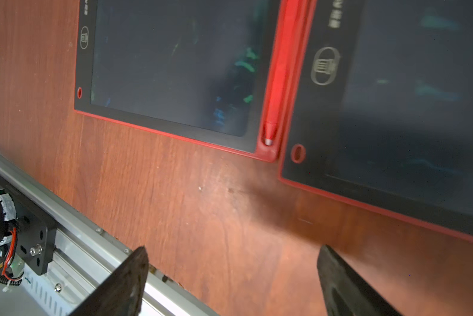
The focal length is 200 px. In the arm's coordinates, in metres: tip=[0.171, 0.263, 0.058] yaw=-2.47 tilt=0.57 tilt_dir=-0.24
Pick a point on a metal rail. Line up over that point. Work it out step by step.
Metal rail: at (82, 247)
Going straight down, the gripper lands at: (262, 220)
Gap right in the image ≈ -0.209 m
Gap up in the image ≈ -0.062 m
Image right, in the arm's axes = (cos(yaw), sin(yaw)) = (cos(-2.47), sin(-2.47)) = (-0.783, -0.622)
Image up, in the arm's axes = (-sin(yaw), cos(yaw)) = (0.622, -0.783)
Move = gap right × image right + gap up × image up = -0.209 × (-0.783, -0.622) + (-0.062) × (0.622, -0.783) = (0.125, 0.179) m
Target = tip + move = (0.171, 0.263) + (0.125, 0.179) = (0.296, 0.442) m
Length of the move = √(0.125² + 0.179²) = 0.218 m
Already lined up (within 0.02 m)? 0.218 ≥ 0.02, so no
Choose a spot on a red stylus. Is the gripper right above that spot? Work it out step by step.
Red stylus: at (283, 63)
Going straight down, the gripper lands at: (262, 220)
Gap right in the image ≈ 0.014 m
Gap up in the image ≈ 0.099 m
Image right, in the arm's axes = (cos(yaw), sin(yaw)) = (cos(-2.47), sin(-2.47)) = (-0.783, -0.622)
Image up, in the arm's axes = (-sin(yaw), cos(yaw)) = (0.622, -0.783)
Move = gap right × image right + gap up × image up = 0.014 × (-0.783, -0.622) + 0.099 × (0.622, -0.783) = (0.051, -0.086) m
Target = tip + move = (0.171, 0.263) + (0.051, -0.086) = (0.222, 0.177) m
Length of the move = √(0.051² + (-0.086)²) = 0.100 m
Lined up (within 0.02 m)? 0.100 ≥ 0.02, so no
